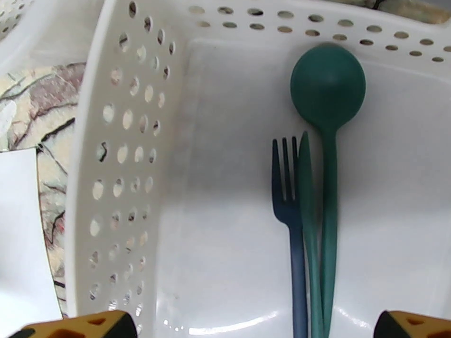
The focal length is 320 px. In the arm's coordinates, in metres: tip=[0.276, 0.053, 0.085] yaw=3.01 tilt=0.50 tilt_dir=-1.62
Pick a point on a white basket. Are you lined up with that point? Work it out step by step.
White basket: pixel (175, 237)
Going straight down, the gripper lands at: (270, 239)
Offset right in the image ≈ -0.056 m
Offset up in the image ≈ -0.001 m
Image right, in the arm's axes = (cos(yaw), sin(yaw)) = (cos(3.01), sin(3.01)) = (-0.991, 0.131)
Image up, in the arm's axes = (-sin(yaw), cos(yaw)) = (-0.131, -0.991)
Move = offset right * image right + offset up * image up = -0.056 * (-0.991, 0.131) + (-0.001) * (-0.131, -0.991) = (0.056, -0.006) m
New position = tip + move = (0.276, 0.053) + (0.056, -0.006) = (0.332, 0.047) m
Length of the move = sqrt(0.056^2 + (-0.006)^2) = 0.056 m
Lined up (within 0.02 m)? 0.056 >= 0.02, so no
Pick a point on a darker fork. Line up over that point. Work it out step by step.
Darker fork: pixel (286, 210)
Going straight down, the gripper lands at: (270, 239)
Offset right in the image ≈ 0.009 m
Offset up in the image ≈ 0.017 m
Image right, in the arm's axes = (cos(yaw), sin(yaw)) = (cos(3.01), sin(3.01)) = (-0.991, 0.131)
Image up, in the arm's axes = (-sin(yaw), cos(yaw)) = (-0.131, -0.991)
Move = offset right * image right + offset up * image up = 0.009 * (-0.991, 0.131) + 0.017 * (-0.131, -0.991) = (-0.011, -0.016) m
New position = tip + move = (0.276, 0.053) + (-0.011, -0.016) = (0.265, 0.037) m
Length of the move = sqrt((-0.011)^2 + (-0.016)^2) = 0.019 m
Already lined up (within 0.02 m)? 0.019 < 0.02, so yes
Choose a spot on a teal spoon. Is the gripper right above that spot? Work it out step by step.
Teal spoon: pixel (327, 82)
Going straight down, the gripper lands at: (270, 239)
Offset right in the image ≈ 0.031 m
Offset up in the image ≈ 0.085 m
Image right, in the arm's axes = (cos(yaw), sin(yaw)) = (cos(3.01), sin(3.01)) = (-0.991, 0.131)
Image up, in the arm's axes = (-sin(yaw), cos(yaw)) = (-0.131, -0.991)
Move = offset right * image right + offset up * image up = 0.031 * (-0.991, 0.131) + 0.085 * (-0.131, -0.991) = (-0.042, -0.080) m
New position = tip + move = (0.276, 0.053) + (-0.042, -0.080) = (0.234, -0.027) m
Length of the move = sqrt((-0.042)^2 + (-0.080)^2) = 0.090 m
Lined up (within 0.02 m)? 0.090 >= 0.02, so no
